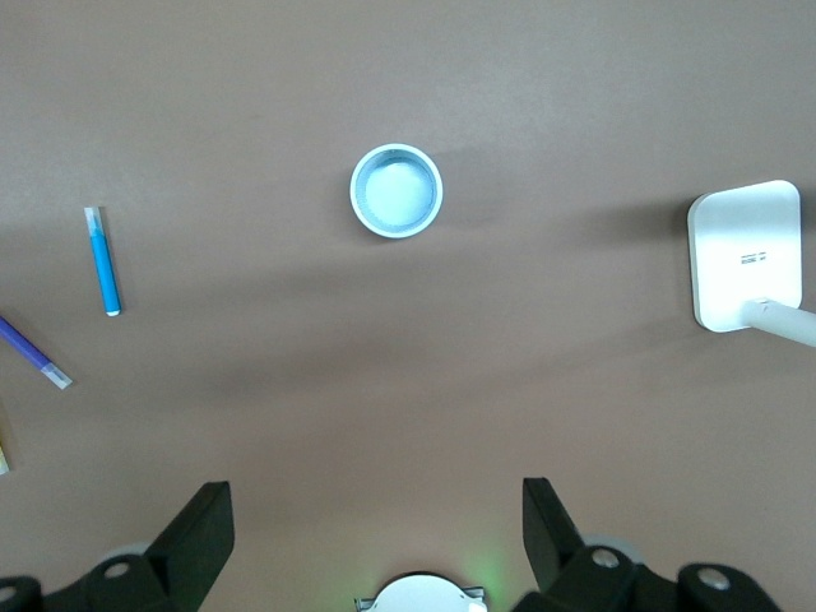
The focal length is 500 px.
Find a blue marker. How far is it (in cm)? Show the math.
Pixel: (92, 213)
Endpoints: (91, 206), (114, 315)
Apparent span = sqrt((114 - 91)**2 + (315 - 206)**2) = 111 px
Physical span ~ 13.1 cm
Depth = focal length * physical span / apparent span = 500 * 13.1 / 111 = 59.0 cm
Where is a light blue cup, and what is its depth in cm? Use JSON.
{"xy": [395, 181], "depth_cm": 54.9}
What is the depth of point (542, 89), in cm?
54.4
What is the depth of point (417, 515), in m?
0.679
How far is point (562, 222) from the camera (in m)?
0.579
